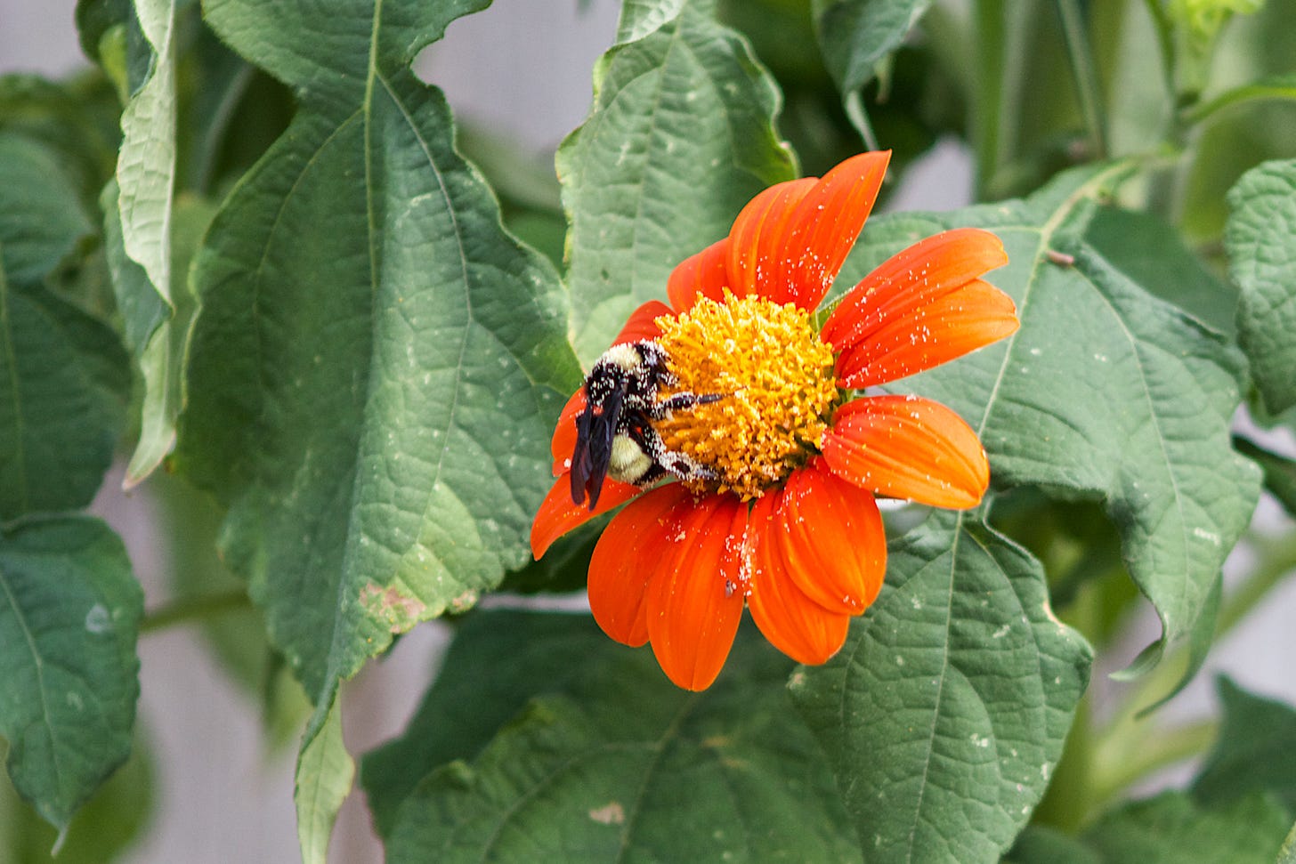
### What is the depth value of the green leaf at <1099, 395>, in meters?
0.211 m

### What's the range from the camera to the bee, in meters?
0.199 m

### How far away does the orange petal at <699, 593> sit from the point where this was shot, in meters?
0.193 m

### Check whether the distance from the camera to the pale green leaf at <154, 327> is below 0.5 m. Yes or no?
yes

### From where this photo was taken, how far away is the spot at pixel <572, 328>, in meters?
0.217 m

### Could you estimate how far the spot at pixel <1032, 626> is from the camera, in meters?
0.200 m

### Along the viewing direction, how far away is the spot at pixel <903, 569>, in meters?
0.206 m

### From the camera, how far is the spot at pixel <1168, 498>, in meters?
0.207 m

